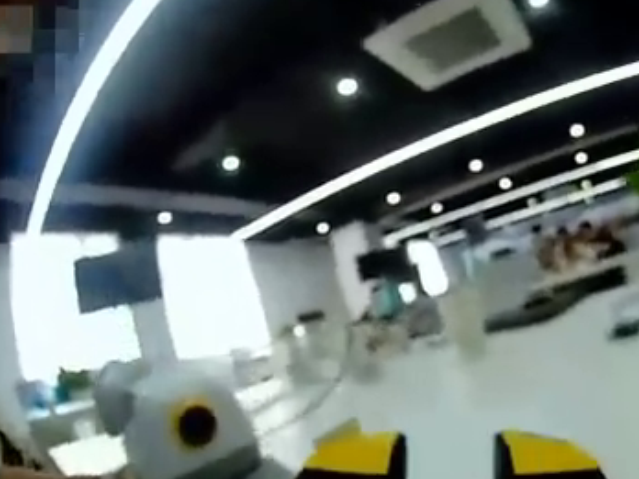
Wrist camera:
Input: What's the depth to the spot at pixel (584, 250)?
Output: Roughly 3.24m.
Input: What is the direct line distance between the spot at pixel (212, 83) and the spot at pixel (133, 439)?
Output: Roughly 3.29m.
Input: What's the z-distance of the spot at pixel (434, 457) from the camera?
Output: Roughly 0.29m.
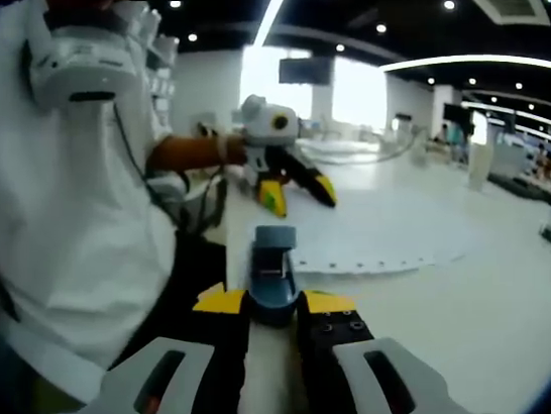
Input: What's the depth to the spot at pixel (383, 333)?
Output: Roughly 0.10m.
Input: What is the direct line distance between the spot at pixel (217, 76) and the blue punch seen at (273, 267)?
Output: Roughly 4.77m.
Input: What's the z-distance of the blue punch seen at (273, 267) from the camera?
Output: Roughly 0.13m.
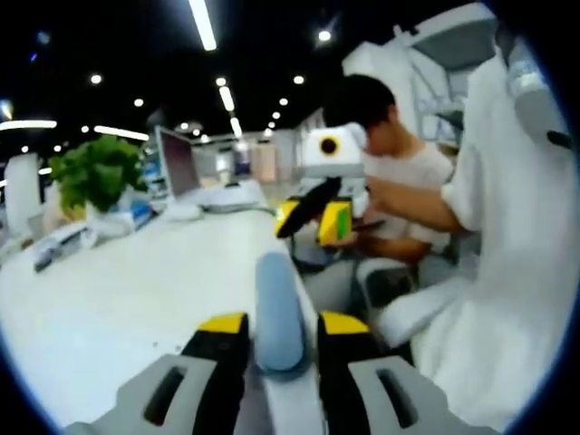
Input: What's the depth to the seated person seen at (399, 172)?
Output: Roughly 0.47m.
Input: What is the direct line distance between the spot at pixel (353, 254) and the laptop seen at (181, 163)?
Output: Roughly 0.70m.
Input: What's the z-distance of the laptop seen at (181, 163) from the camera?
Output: Roughly 0.58m.
